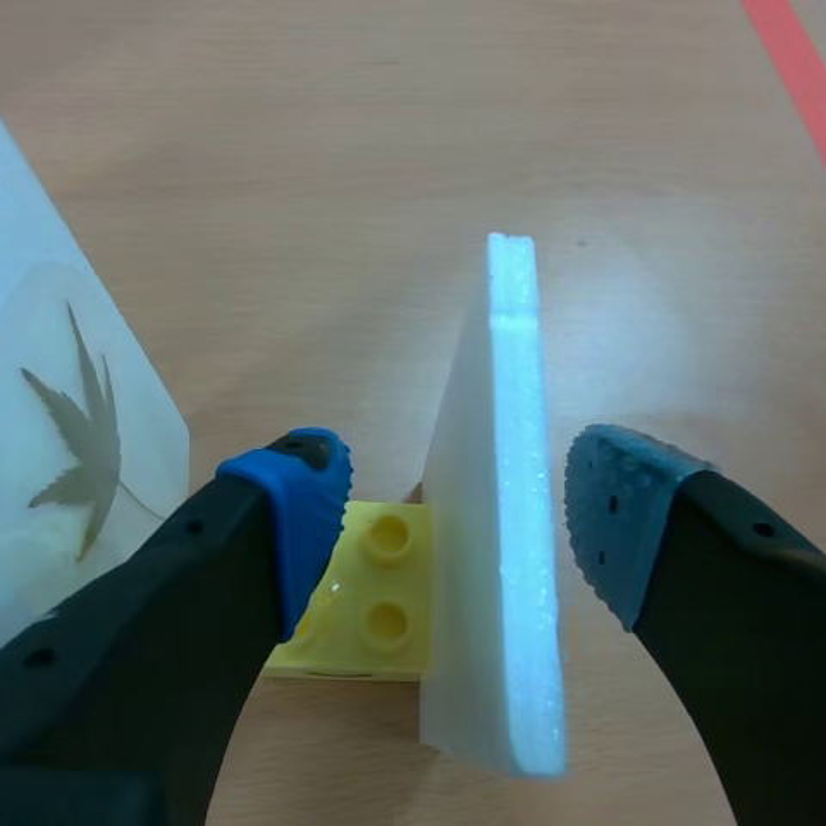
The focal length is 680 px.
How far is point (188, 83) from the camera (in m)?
0.200
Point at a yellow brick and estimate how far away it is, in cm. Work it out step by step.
Location: (362, 628)
Endpoints: (346, 676), (351, 501)
Size in the image = sqrt((351 - 346)^2 + (676 - 501)^2) = 175 px
Real size ≈ 3.3 cm
Distance from the camera = focal length * real size / size in the image = 680 * 3.3 / 175 = 12.8 cm
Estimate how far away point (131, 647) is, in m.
0.076
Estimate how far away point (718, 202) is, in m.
0.201
